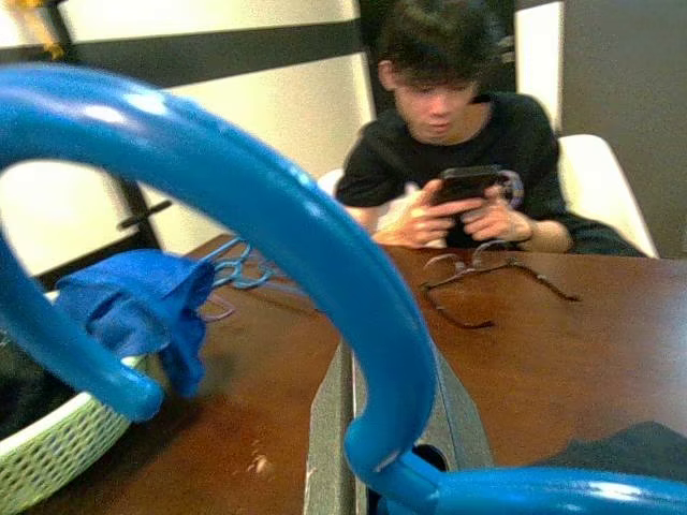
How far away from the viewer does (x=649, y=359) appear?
1.118 ft

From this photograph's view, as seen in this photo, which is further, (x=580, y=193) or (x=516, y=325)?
(x=580, y=193)

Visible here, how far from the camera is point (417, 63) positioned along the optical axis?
64.3 centimetres

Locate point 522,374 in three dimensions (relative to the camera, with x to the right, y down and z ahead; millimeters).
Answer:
(148, 102, 356)

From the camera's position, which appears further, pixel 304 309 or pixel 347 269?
pixel 304 309

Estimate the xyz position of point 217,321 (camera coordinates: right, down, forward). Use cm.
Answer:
(-15.7, 8.8, 54.6)

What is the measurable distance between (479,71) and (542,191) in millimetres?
265

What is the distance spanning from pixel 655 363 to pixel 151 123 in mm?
406

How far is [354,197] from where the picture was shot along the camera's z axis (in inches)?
33.80

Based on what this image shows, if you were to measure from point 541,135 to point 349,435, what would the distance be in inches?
32.70

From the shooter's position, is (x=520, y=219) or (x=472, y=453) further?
(x=520, y=219)

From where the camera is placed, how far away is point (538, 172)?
2.593 feet

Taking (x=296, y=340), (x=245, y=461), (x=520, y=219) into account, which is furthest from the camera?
(x=520, y=219)

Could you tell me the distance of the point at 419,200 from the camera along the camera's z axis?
61.1cm

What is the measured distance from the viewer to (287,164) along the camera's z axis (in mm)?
51

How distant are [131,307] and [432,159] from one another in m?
0.580

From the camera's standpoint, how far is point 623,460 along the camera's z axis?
256 mm

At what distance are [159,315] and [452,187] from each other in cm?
39.1

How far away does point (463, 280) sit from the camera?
522 mm

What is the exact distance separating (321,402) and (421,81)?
2.172ft

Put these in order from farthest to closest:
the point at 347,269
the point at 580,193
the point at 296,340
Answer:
the point at 580,193 → the point at 296,340 → the point at 347,269

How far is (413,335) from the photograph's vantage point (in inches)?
2.15

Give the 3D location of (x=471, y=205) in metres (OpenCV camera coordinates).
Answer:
(0.178, -0.063, 0.599)
